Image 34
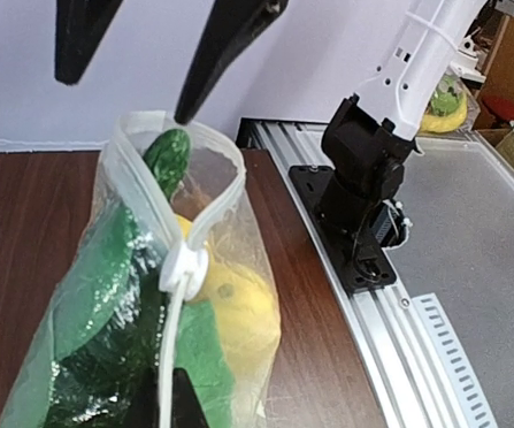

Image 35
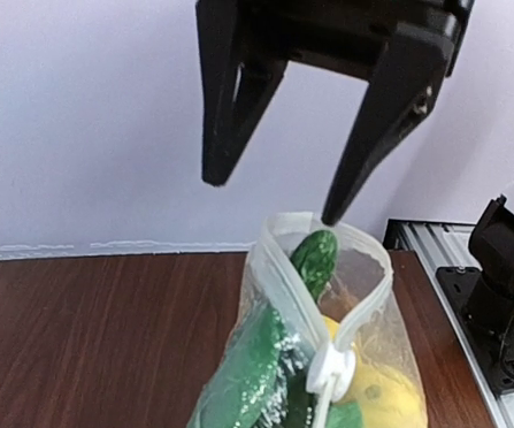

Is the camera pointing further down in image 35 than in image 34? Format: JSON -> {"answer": "no"}
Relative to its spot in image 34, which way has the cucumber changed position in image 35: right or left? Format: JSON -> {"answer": "right"}
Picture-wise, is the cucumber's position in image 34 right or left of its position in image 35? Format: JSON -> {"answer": "left"}
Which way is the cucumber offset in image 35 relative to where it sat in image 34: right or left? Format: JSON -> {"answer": "right"}
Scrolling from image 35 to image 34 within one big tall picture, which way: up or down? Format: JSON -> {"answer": "down"}
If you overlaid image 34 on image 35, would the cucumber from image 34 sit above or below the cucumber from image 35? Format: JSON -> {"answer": "above"}
